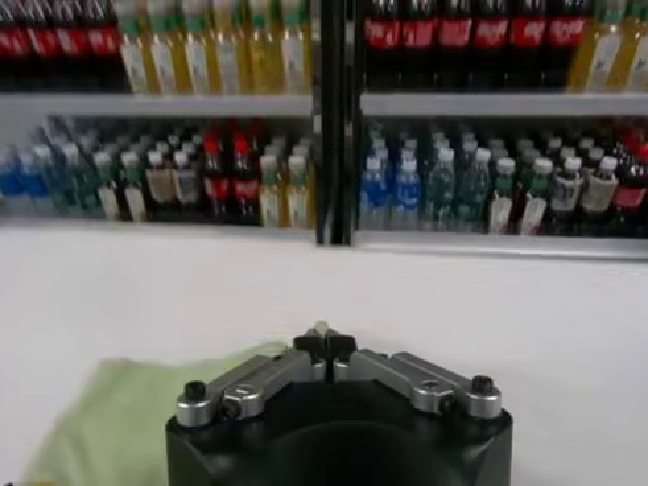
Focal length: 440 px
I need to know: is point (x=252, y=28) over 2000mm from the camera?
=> No
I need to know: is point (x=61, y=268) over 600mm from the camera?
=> No
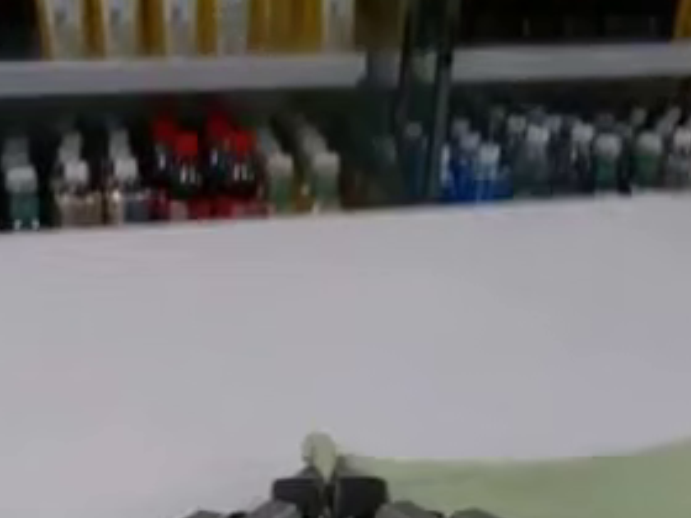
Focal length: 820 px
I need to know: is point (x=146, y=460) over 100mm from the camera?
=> Yes
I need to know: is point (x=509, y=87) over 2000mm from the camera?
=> No
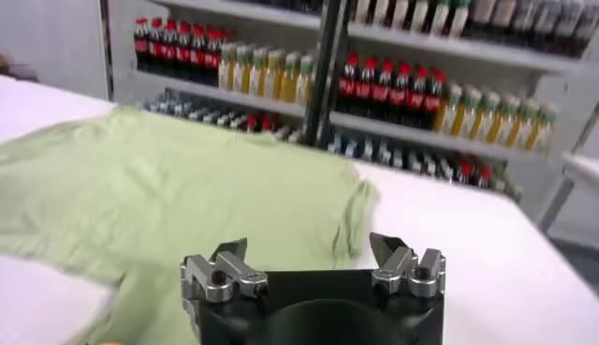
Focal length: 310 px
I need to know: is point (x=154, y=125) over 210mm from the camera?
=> Yes
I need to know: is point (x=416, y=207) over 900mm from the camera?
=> No
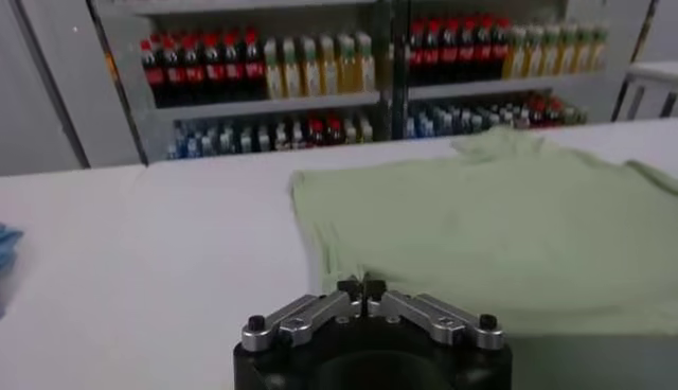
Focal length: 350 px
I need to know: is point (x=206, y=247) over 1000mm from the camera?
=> No
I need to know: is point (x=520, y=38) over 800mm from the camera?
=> Yes
